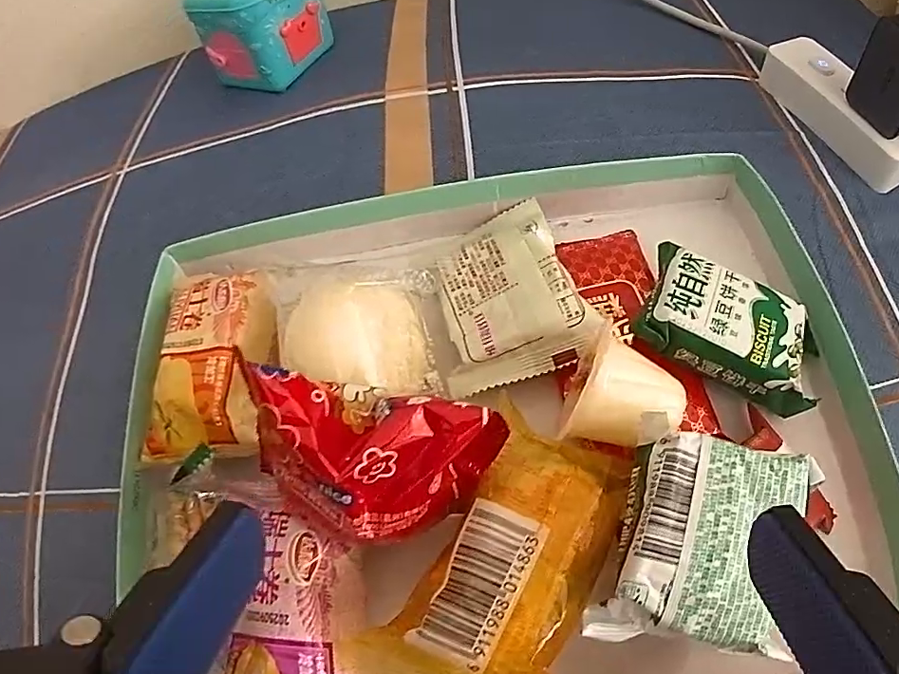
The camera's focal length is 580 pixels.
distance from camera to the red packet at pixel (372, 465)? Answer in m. 0.152
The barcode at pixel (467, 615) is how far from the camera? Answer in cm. 14.7
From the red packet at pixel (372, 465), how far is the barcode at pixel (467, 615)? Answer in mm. 49
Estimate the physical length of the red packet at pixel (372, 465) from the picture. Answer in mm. 65
